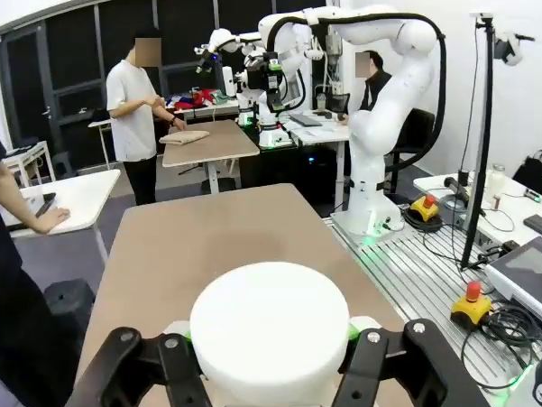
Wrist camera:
Prompt: Quick check: how far is the spot at pixel column 333, row 120 from the spot at pixel column 370, row 136 in m? A rough figure will do. Answer in JSON.
Response: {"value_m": 1.8}

Prompt: Hey, which is nearer the camera, the spot at pixel column 370, row 136 or the spot at pixel column 228, row 189? Answer in JSON.
Response: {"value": "spot at pixel column 370, row 136"}

Prompt: Kindly provide the distance between the spot at pixel column 378, row 7 and the spot at pixel column 9, row 61. In m, please. A rough figure will do. Answer in JSON.
Response: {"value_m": 5.2}

Prompt: Work out how far the spot at pixel column 9, row 61 is from the camera's viewpoint. In m, please. A rough figure will do. Answer in JSON.
Response: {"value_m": 3.4}

Prompt: Distance to the spot at pixel column 302, row 131 exceeds distance to the spot at pixel column 378, row 7 by how much in m? A rough figure will do. Answer in JSON.
Response: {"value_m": 1.5}

Prompt: Distance to the spot at pixel column 333, row 120 exceeds distance to the spot at pixel column 76, row 184 by how much in m? A rough figure will do. Answer in JSON.
Response: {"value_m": 1.2}

